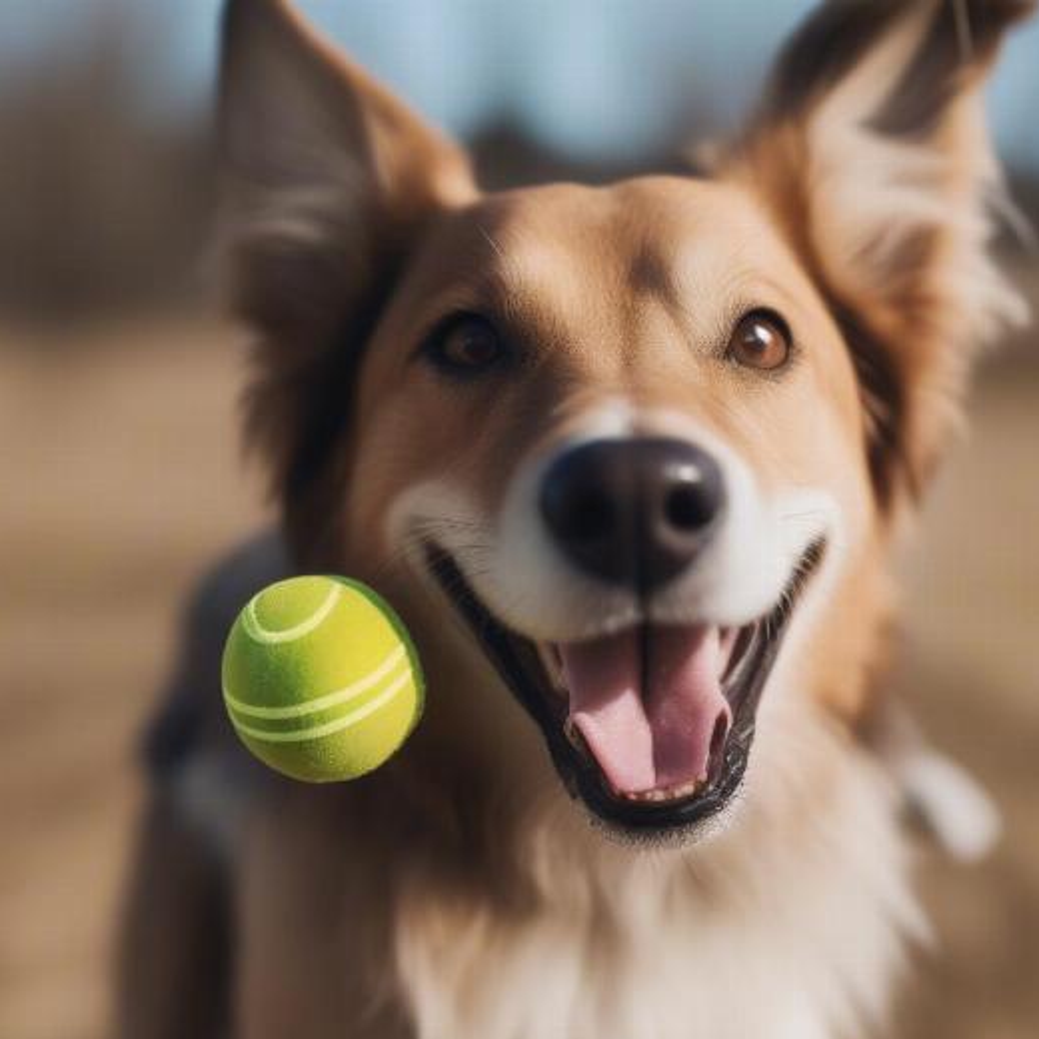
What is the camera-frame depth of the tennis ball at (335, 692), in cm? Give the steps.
Opposite edges: (322, 575), (322, 784)
Real size parallel to the image plane: about 6.4 cm
Apparent size = 784 - 575 = 209 px
Focal length: about 2720 px
Distance = focal length * real size / apparent size = 2720 * 6.4 / 209 = 83.3 cm
